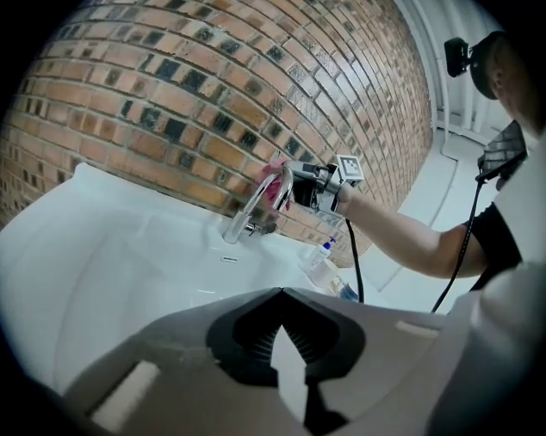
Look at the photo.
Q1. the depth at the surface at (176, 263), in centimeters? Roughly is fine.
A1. 27

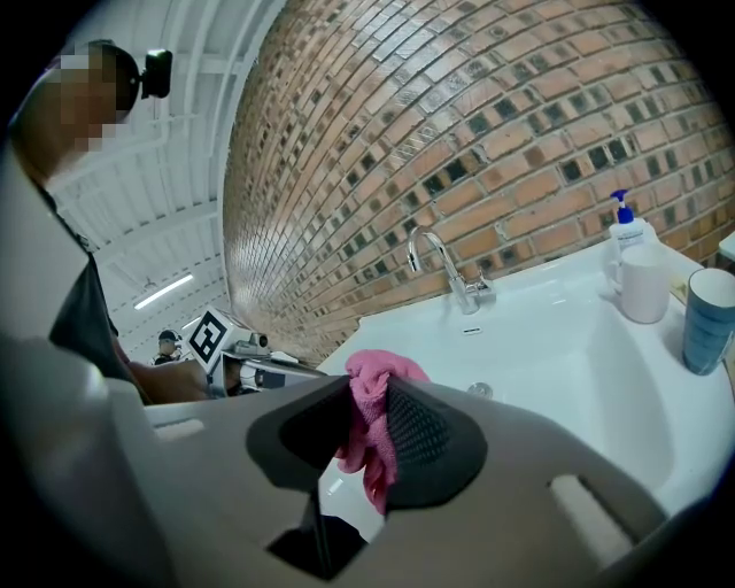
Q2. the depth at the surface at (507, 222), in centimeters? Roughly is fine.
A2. 33

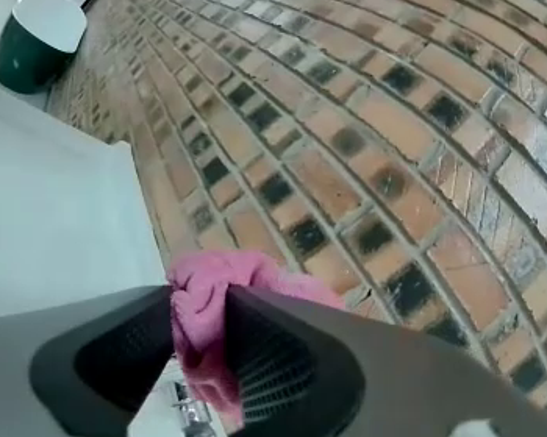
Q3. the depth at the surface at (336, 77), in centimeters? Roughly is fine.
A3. 34

